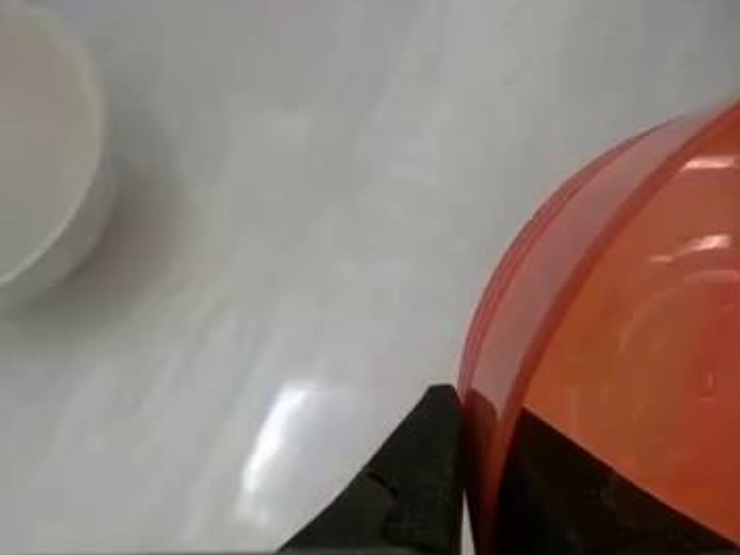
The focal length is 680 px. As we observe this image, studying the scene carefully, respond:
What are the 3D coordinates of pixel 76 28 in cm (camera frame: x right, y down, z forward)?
(-16.4, -14.0, 39.3)

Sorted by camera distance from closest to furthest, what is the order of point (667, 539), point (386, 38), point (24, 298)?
1. point (667, 539)
2. point (24, 298)
3. point (386, 38)

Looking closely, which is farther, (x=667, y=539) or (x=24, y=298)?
(x=24, y=298)

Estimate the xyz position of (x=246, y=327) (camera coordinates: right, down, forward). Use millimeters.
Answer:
(-61, 25, 342)

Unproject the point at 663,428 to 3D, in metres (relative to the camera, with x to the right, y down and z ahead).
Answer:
(0.061, 0.031, 0.137)

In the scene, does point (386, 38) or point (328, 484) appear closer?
point (328, 484)

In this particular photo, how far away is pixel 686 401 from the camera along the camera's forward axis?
0.137 metres

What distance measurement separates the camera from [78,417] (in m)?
0.332

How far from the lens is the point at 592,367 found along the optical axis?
5.23 inches

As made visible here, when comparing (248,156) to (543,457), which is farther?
(248,156)

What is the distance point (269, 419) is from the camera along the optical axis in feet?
1.079

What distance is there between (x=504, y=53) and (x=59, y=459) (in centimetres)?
31.2

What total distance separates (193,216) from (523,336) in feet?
0.968

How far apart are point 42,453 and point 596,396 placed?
0.940ft

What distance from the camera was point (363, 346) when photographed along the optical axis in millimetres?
337

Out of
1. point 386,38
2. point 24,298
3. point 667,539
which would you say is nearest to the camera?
point 667,539

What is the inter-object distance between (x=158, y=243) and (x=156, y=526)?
0.139 meters

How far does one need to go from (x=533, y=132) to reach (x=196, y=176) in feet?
0.595

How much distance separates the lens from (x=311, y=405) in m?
0.330

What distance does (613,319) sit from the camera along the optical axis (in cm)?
13.3

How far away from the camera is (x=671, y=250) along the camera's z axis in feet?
0.435

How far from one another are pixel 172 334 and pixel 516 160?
199mm

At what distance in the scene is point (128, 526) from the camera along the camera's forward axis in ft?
1.040
